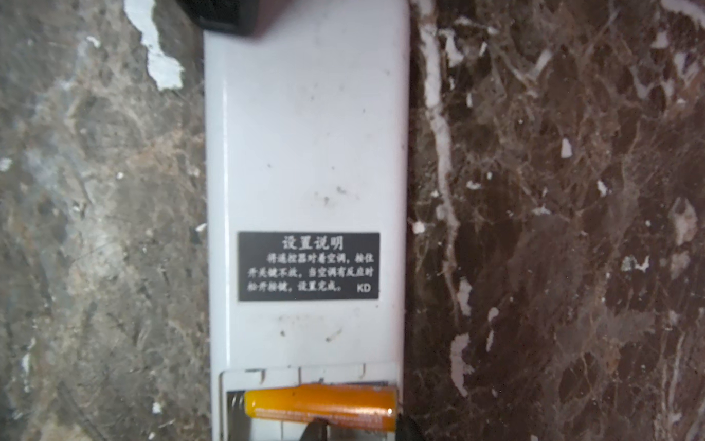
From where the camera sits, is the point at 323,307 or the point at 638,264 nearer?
the point at 323,307

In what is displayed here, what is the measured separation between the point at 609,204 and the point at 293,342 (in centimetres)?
12.1

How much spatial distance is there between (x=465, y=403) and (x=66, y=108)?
0.492 ft

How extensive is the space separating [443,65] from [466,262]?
6.1 cm

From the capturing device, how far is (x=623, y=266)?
0.420 ft

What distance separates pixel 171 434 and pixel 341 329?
0.209ft

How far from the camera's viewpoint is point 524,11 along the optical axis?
0.118 m

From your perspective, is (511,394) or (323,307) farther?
(511,394)

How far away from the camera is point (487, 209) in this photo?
11.8 centimetres

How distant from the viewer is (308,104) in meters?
0.090

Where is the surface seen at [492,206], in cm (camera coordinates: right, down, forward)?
(4.8, -0.4, 11.9)

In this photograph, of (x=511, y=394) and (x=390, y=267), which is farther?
(x=511, y=394)

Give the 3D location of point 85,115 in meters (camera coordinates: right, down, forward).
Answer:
(-0.073, -0.027, 0.098)

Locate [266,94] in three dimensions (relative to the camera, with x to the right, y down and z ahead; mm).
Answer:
(-21, -29, 88)

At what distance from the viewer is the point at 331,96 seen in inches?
3.56

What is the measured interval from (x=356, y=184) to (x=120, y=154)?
0.068m

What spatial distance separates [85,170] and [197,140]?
3.1 centimetres

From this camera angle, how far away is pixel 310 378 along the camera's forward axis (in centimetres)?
9.2

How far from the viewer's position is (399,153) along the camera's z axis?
3.70 inches

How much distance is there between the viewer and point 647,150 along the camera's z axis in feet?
0.420

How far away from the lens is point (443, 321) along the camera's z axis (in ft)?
0.384
